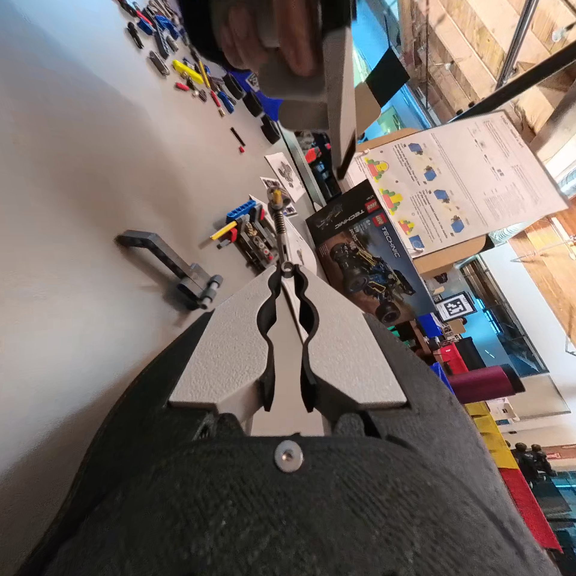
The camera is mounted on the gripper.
[request] Checking: how far is point (525,572) from my camera right now in m? No need to be exact. Just the number.
[reply] 0.04
[request] Do you think point (13,96) or point (467,147) is closer to the camera?
[reply] point (13,96)
[request] Range to point (241,279) in m? No need to be exact. Just the number.
[reply] 0.24
[request] Range to point (296,351) in m? No need to be exact. Just the number.
[reply] 0.27
[request] How far is point (561,289) from me, looking through this camera in m? No need to be exact. Just the number.
[reply] 5.00
[request] how far away is point (13,96) from point (241,279)
(Unit: m) No need to be exact. Just the number.
[reply] 0.18
